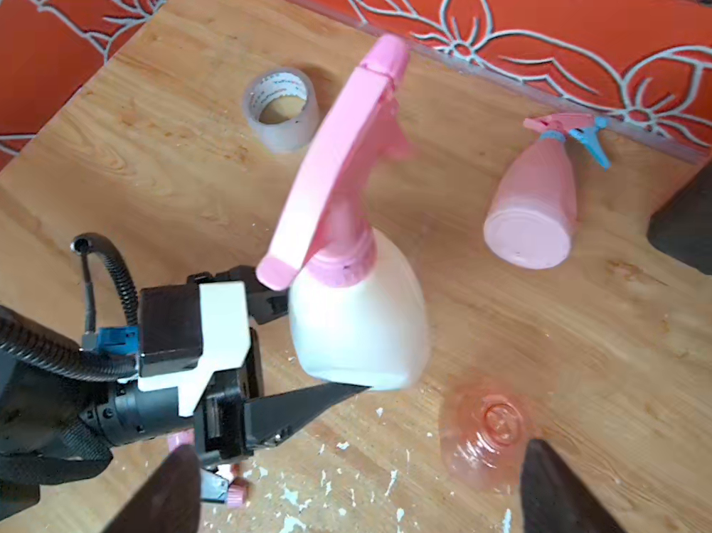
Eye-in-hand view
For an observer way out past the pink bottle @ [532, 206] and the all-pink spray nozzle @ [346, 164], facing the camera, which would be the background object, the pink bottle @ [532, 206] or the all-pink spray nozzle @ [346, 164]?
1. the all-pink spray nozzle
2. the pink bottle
1. the all-pink spray nozzle
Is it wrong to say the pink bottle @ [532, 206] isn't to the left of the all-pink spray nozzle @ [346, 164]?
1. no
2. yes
1. no
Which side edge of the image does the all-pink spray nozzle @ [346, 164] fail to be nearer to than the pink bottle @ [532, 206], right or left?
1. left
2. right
2. right
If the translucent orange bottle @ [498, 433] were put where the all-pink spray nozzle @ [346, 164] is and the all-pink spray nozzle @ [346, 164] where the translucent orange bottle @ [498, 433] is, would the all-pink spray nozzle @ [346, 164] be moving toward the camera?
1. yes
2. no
2. no
